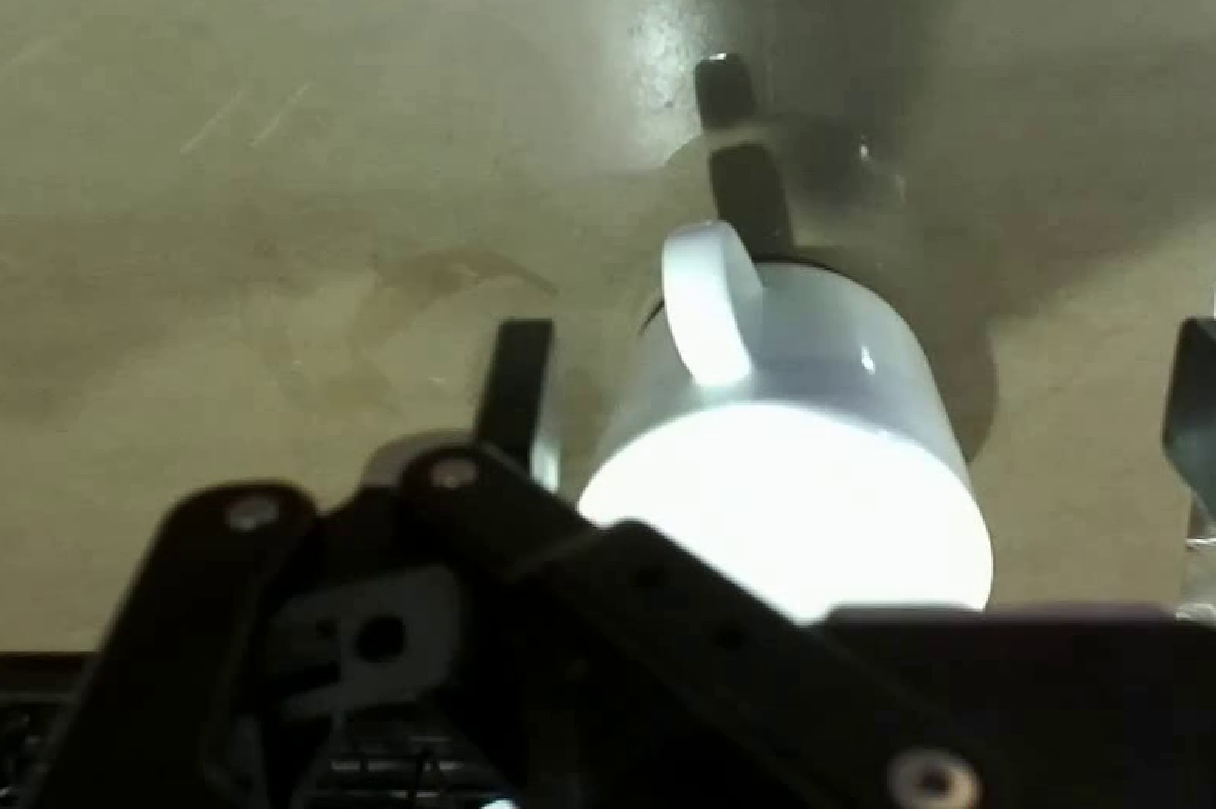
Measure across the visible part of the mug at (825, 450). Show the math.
Actual size ≈ 8.2 cm
Edge pixels: (634, 364), (983, 521)
Apparent size = √((983 - 634)² + (521 - 364)²) = 383 px
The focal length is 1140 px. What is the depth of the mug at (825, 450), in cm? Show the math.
Distance from the camera = focal length × actual size / apparent size = 1140 × 8.2 / 383 = 24.4 cm
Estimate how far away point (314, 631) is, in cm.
10.9
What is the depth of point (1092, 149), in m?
0.264
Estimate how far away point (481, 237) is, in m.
0.291
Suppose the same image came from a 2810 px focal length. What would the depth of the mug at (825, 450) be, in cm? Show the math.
Distance from the camera = focal length × actual size / apparent size = 2810 × 8.2 / 383 = 60.2 cm
